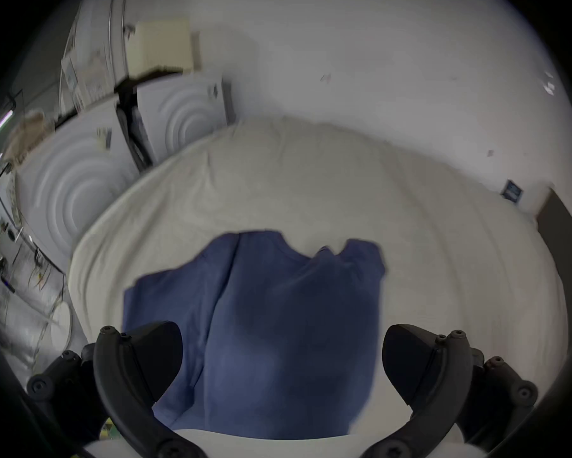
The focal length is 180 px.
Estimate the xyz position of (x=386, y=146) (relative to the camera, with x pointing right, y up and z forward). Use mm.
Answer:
(433, 358, 653)

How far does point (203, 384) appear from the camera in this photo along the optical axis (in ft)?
0.448

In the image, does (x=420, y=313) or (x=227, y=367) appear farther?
(x=420, y=313)

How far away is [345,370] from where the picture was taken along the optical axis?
14.2 centimetres

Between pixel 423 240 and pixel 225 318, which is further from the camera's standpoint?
pixel 423 240

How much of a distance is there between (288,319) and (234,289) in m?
0.079

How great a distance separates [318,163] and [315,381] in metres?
0.475

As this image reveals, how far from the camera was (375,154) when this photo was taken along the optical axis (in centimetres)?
56.0

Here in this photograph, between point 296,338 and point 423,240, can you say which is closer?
point 296,338

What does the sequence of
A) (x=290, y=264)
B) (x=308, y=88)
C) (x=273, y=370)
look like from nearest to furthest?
1. (x=273, y=370)
2. (x=290, y=264)
3. (x=308, y=88)

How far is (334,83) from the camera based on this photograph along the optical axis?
27.47 inches

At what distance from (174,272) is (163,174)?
0.376m

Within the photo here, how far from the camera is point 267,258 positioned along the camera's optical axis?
25.6 centimetres

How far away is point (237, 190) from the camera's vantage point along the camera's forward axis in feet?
1.251

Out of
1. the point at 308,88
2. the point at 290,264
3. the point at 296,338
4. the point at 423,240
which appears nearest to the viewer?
the point at 296,338

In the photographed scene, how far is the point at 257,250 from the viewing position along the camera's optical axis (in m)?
0.264

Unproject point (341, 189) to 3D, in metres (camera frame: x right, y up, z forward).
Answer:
(0.124, 0.089, 0.386)

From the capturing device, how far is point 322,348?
0.170 meters

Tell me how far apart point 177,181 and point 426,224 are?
2.028ft

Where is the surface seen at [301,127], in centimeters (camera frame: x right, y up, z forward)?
(7.2, 45.7, 73.0)

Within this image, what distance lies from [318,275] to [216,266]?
0.143 meters

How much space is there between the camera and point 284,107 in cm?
90.2

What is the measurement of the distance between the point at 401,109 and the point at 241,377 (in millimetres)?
1074
